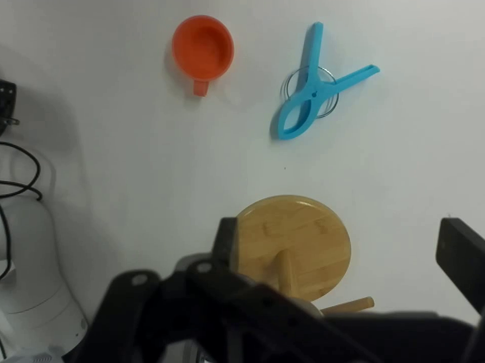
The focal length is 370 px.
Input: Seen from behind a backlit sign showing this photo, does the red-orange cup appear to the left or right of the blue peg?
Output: right
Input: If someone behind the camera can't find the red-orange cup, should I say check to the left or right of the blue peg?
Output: left
